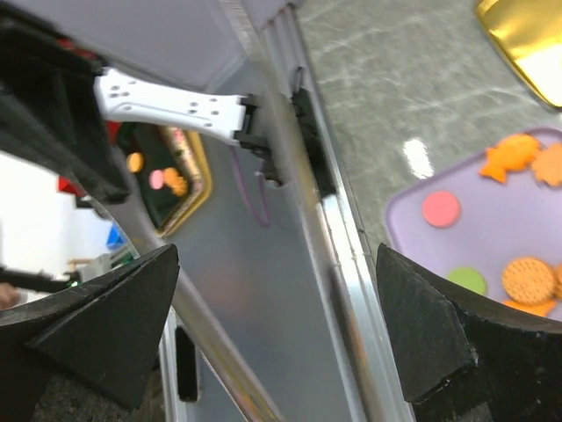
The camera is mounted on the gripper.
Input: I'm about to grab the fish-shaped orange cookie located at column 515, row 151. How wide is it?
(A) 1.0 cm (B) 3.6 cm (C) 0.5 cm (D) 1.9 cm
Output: B
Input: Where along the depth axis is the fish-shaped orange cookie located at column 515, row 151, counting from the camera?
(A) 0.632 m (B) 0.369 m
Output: B
